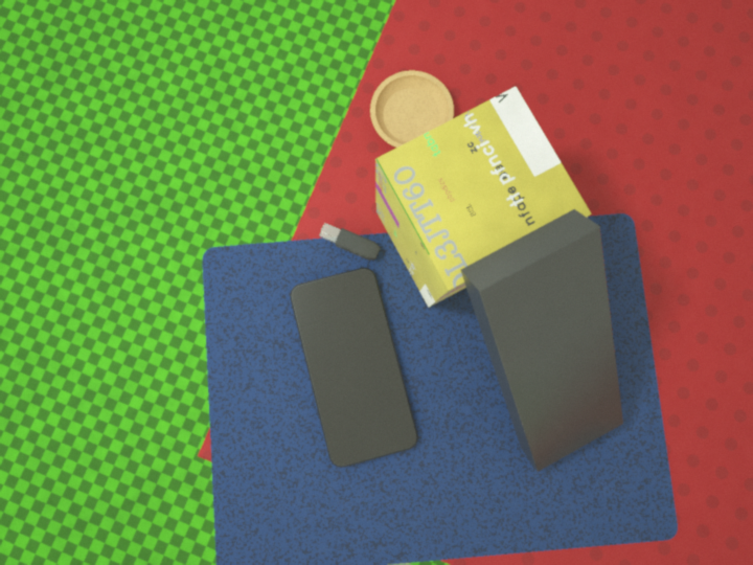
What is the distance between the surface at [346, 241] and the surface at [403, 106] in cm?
13.4
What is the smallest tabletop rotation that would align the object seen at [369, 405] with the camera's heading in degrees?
13
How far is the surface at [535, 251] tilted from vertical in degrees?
44
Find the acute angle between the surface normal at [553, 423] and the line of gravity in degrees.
44
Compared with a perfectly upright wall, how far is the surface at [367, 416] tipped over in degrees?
90
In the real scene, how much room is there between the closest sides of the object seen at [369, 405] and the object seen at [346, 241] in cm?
0.7
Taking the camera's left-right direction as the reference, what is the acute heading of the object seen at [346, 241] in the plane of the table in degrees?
24
